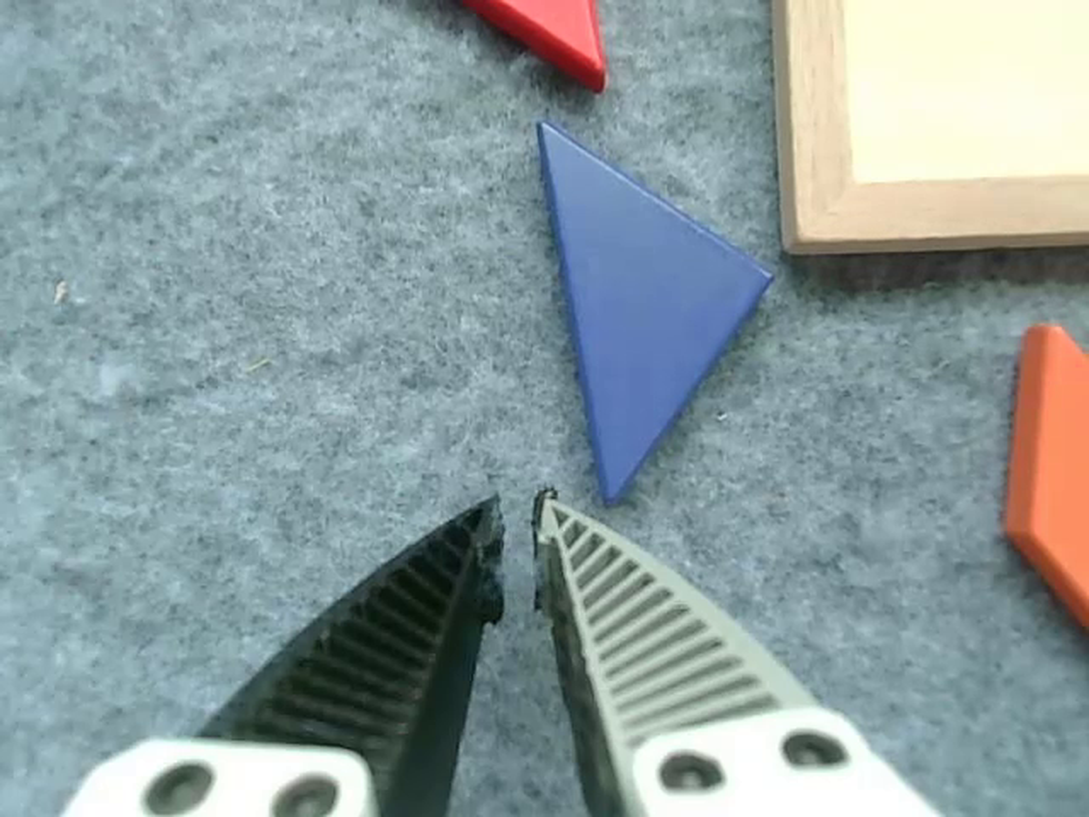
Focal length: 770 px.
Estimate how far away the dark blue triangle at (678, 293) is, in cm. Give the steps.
Real size: about 3.3 cm
Edge pixels: (568, 314), (771, 277)
Apparent size = sqrt((771 - 568)^2 + (314 - 277)^2) = 206 px
Depth = focal length * real size / apparent size = 770 * 3.3 / 206 = 12.3 cm
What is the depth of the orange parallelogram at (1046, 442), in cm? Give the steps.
Real size: about 4.1 cm
Edge pixels: (1046, 325), (1046, 581)
Apparent size = 581 - 325 = 256 px
Depth = focal length * real size / apparent size = 770 * 4.1 / 256 = 12.3 cm
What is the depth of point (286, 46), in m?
0.14
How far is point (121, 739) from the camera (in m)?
0.13
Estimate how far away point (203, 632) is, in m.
0.14
